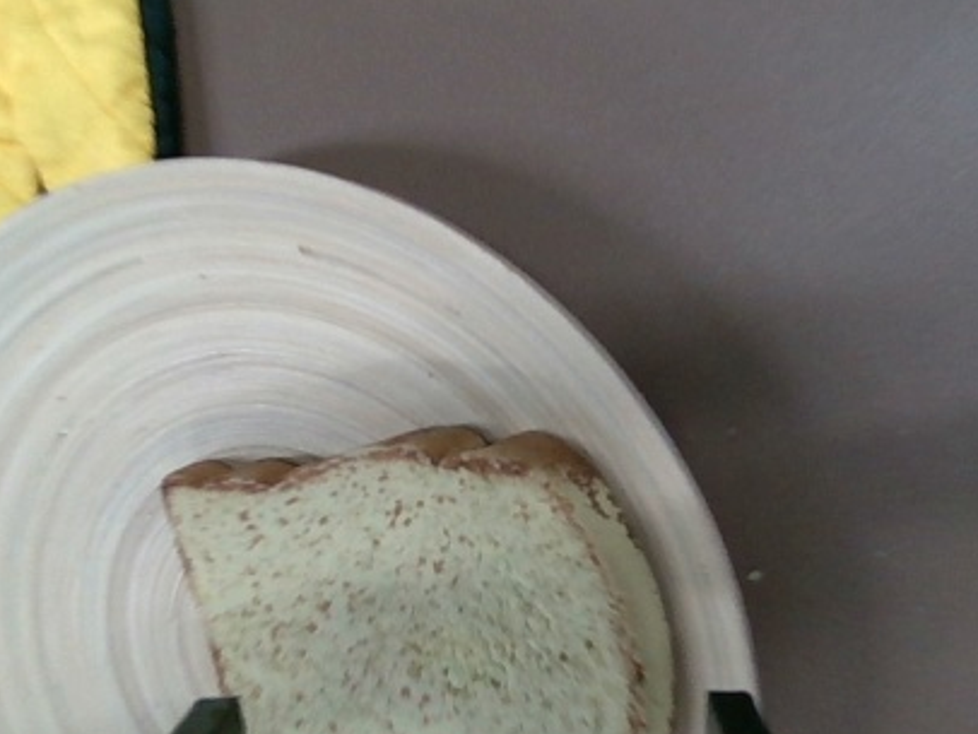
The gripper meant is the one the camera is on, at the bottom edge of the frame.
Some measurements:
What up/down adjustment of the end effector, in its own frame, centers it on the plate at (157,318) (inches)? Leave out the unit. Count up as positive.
2.6
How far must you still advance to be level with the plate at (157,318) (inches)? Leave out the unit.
4.7
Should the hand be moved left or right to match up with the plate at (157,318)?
left
